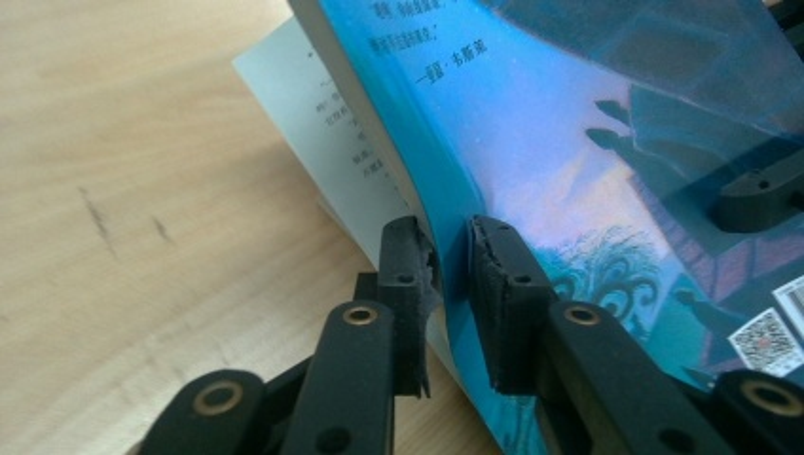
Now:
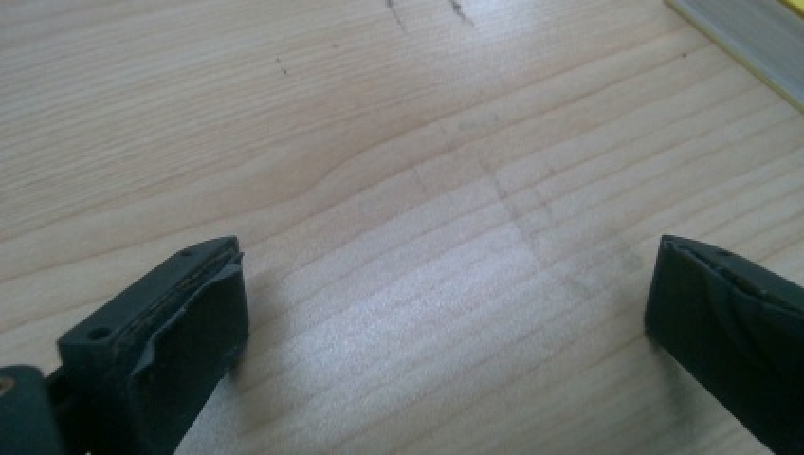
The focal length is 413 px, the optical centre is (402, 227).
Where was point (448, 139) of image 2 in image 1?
[152, 352]
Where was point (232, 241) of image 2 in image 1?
on the gripper
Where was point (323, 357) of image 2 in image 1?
out of view
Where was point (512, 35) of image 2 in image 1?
[205, 249]
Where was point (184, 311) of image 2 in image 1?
on the gripper
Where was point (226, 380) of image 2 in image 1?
out of view
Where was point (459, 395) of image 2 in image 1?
out of view
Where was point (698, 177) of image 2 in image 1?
hidden
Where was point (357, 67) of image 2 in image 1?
[75, 301]
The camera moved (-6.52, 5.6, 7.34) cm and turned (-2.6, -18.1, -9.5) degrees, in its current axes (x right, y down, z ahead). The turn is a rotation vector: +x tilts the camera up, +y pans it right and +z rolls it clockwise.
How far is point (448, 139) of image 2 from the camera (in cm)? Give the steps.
Same point in image 1: (152, 352)
Lens distortion: small
Corrected for the turn = (152, 352) rotated by (2.6, 18.1, 9.5) degrees = (294, 290)
Parallax in x = 294 - 448 = -154 px
Pixels from centre = 294 - 402 = -108 px
Depth = (focal length * move right - pixels from centre * move ahead) / parallax = (413 * (-6.52) - (-108) * 7.34) / (-154) = (-2692.76 - (-792.72)) / (-154) = -1900.04 / (-154) = 12.3 cm
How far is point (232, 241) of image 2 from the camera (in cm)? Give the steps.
Same point in image 1: it moves with the camera, so can't triangulate
Estimated depth ~ 8.2 cm
